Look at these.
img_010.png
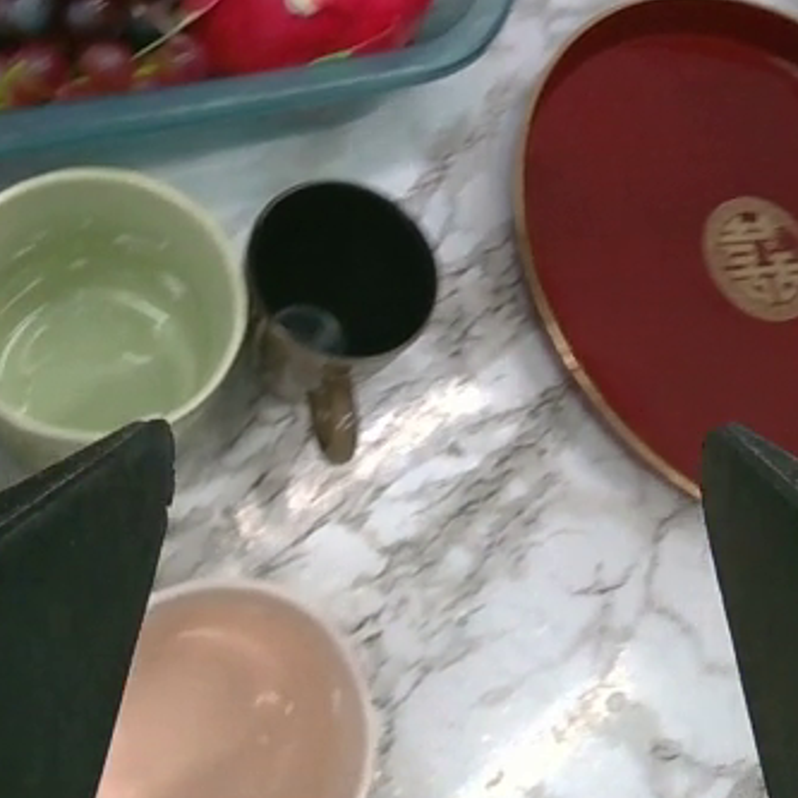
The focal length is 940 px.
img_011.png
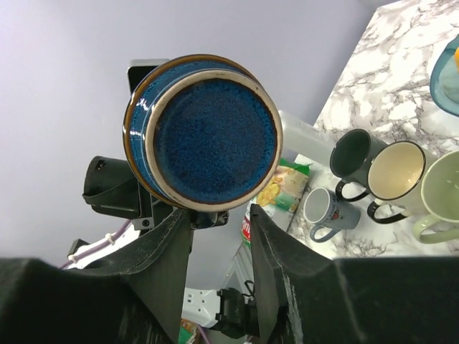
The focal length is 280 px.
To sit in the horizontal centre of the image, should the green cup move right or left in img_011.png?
Left
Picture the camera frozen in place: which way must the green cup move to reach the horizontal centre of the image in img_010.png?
Right
